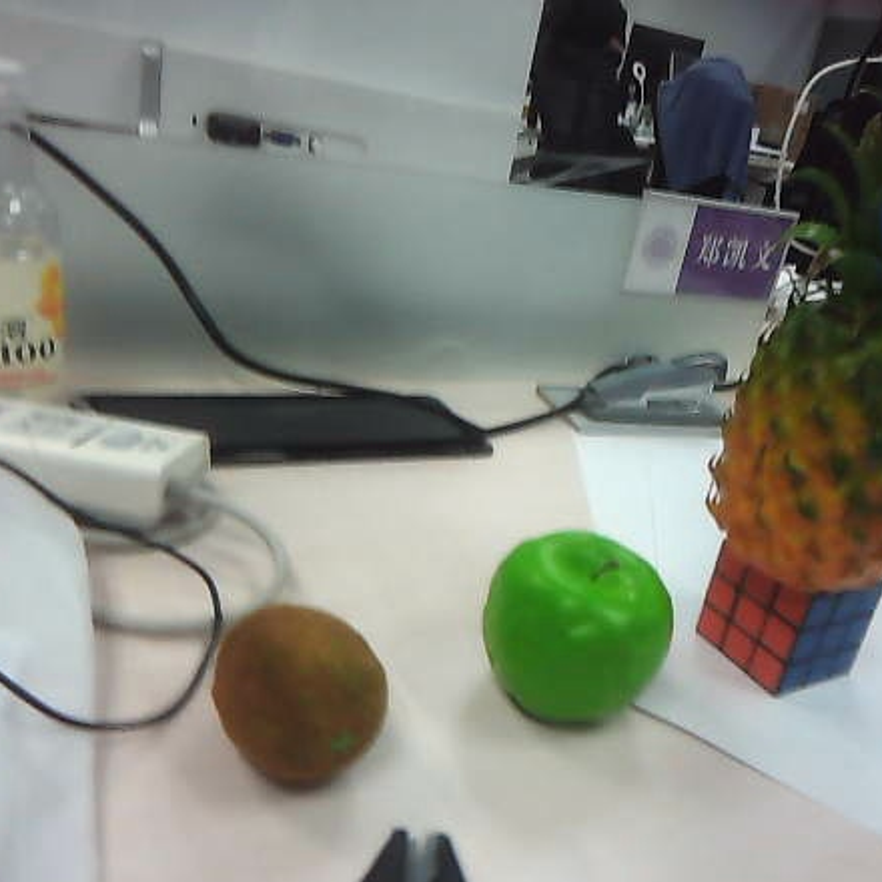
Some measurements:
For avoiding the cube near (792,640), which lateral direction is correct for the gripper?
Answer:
left
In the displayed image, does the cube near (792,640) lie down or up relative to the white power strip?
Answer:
down
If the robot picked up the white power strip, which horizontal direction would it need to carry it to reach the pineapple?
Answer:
right
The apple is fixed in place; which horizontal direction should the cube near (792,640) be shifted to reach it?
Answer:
left
